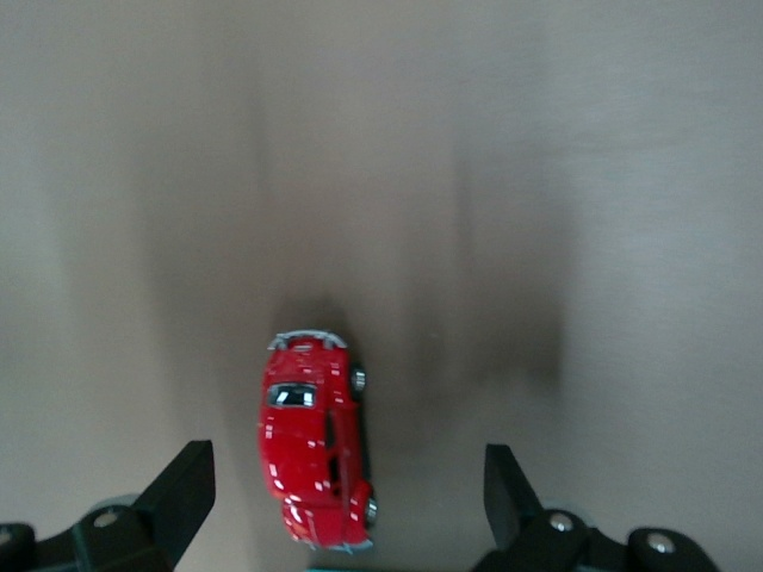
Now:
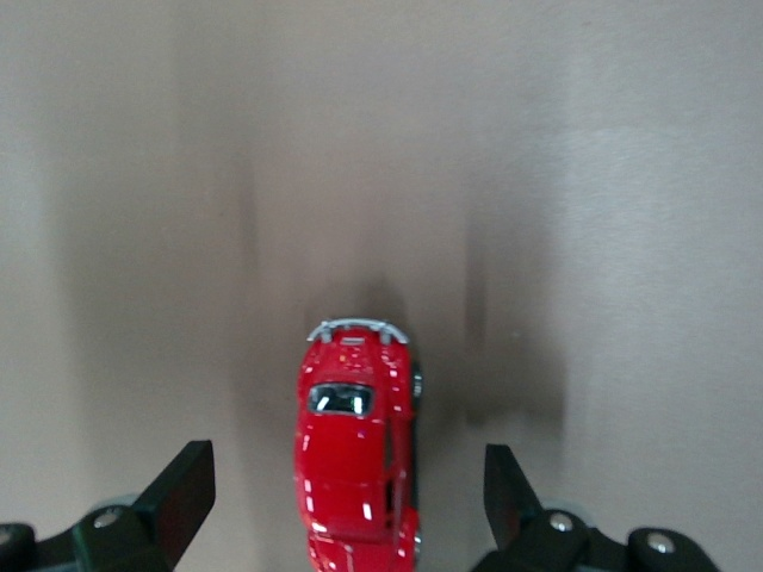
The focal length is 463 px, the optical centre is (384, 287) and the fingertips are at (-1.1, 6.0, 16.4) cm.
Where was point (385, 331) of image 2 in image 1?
[327, 339]
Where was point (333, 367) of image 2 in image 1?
[287, 370]
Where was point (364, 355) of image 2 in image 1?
[311, 359]
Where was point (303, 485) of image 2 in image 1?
[268, 466]
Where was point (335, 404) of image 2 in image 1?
[292, 399]
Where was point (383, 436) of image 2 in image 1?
[325, 424]
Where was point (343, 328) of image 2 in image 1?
[295, 338]
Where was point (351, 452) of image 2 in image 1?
[303, 437]
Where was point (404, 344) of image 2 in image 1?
[344, 349]
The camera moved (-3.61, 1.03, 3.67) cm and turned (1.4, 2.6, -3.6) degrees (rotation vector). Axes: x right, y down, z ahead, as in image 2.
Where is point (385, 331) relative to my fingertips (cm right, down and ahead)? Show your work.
Same point in image 1: (327, 339)
Lens distortion: small
Corrected for the turn = (327, 339) rotated by (-1.4, -2.6, 3.6) degrees = (302, 346)
Disparity in x = 302 - 385 = -83 px
Pixels from centre = 302 - 384 = -82 px
Depth = (focal length * move right - pixels from centre * move ahead) / disparity = (463 * (-3.61) - (-82) * 3.67) / (-83) = (-1671.43 - (-300.94)) / (-83) = -1370.49 / (-83) = 16.5 cm
Right of the camera = (x - centre x) * depth / focal length = (385 - 384) * 16.5 / 463 = 0.0 cm
Down from the camera = (y - centre y) * depth / focal length = (331 - 287) * 16.5 / 463 = 1.6 cm
Offset = (right, down, depth) - fingertips = (0.0, 1.6, 16.5) - (-1.1, 6.0, 16.4) = (1.1, -4.4, 0.1) cm
Would closing now pinch that exact spot? no
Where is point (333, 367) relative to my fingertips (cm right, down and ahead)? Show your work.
Same point in image 1: (287, 370)
Lens distortion: small
Corrected for the turn = (287, 370) rotated by (-1.4, -2.6, 3.6) degrees = (259, 376)
Disparity in x = 259 - 333 = -74 px
Pixels from centre = 259 - 384 = -125 px
Depth = (focal length * move right - pixels from centre * move ahead) / disparity = (463 * (-3.61) - (-125) * 3.67) / (-74) = (-1671.43 - (-458.75)) / (-74) = -1212.68 / (-74) = 16.4 cm
Right of the camera = (x - centre x) * depth / focal length = (333 - 384) * 16.4 / 463 = -1.8 cm
Down from the camera = (y - centre y) * depth / focal length = (367 - 287) * 16.4 / 463 = 2.8 cm
Offset = (right, down, depth) - fingertips = (-1.8, 2.8, 16.4) - (-1.1, 6.0, 16.4) = (-0.7, -3.2, 0.0) cm
Would closing now pinch that exact spot? no
